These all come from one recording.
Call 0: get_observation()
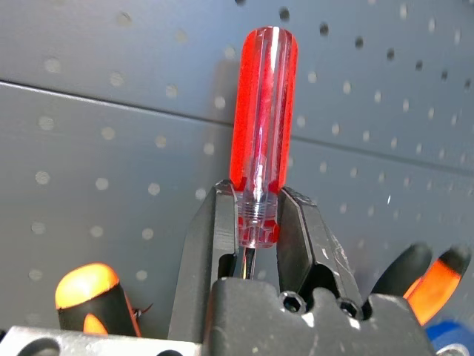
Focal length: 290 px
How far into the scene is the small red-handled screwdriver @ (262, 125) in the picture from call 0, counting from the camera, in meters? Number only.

0.11

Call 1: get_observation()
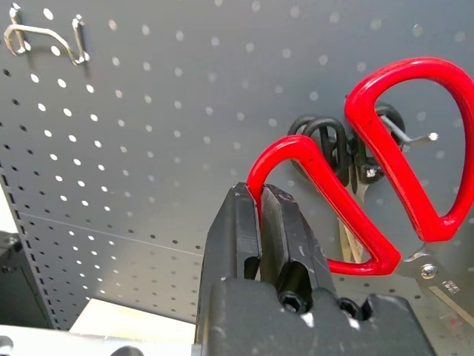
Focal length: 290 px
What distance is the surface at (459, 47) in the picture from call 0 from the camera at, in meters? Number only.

0.18

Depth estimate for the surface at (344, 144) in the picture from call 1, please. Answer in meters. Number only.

0.17

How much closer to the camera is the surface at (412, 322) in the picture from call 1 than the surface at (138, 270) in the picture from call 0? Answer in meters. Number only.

0.09

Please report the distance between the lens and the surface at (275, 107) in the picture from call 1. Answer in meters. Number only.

0.20

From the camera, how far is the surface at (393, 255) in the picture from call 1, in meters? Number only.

0.12

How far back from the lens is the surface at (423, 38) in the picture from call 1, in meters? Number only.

0.16

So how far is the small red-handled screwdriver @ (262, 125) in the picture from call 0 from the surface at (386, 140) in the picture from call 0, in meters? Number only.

0.11

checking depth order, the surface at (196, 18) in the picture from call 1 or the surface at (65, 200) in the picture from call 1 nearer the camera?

surface at (196, 18) in the picture from call 1

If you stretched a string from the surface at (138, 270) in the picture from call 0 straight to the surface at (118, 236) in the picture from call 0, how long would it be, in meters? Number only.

0.02

